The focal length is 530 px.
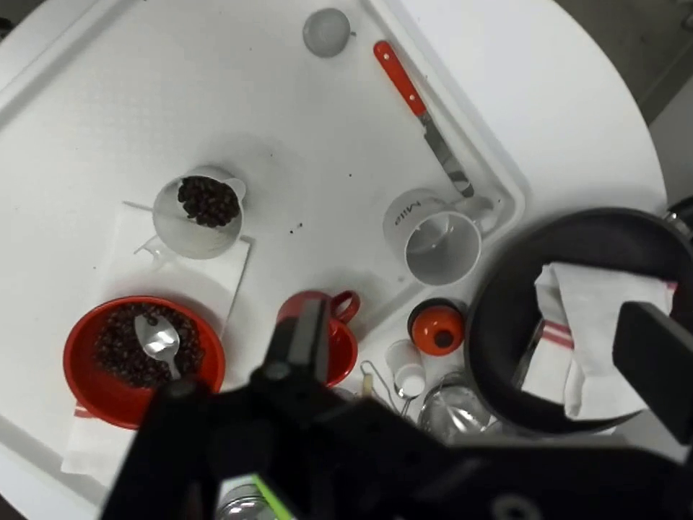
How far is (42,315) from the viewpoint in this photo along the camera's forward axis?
608 mm

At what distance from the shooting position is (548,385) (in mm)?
598

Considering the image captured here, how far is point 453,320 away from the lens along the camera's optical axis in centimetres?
59.3

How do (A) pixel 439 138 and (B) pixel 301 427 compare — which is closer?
(B) pixel 301 427

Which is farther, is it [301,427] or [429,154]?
[429,154]

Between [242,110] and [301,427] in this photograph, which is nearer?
[301,427]

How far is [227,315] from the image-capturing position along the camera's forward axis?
0.618 metres

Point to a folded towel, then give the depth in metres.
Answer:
(600,347), 0.557 metres

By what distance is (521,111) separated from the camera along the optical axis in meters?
0.586

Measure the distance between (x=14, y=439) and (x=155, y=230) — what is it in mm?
314

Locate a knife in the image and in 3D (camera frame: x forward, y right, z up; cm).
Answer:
[407,89], at (55.7, 6.5, 18.0)

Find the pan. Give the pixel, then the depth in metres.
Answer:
(499, 339), 0.639 metres

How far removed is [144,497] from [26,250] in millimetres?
590

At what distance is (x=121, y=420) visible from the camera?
60.4 cm

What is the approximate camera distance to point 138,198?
22.74 inches

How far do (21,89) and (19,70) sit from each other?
0.69 inches

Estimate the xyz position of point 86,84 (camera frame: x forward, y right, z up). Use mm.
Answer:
(536, -256, 173)

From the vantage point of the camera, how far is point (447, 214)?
0.587 meters

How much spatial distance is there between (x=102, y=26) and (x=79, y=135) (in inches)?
4.29

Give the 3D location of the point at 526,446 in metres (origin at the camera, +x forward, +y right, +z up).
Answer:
(0.097, 0.034, -0.035)
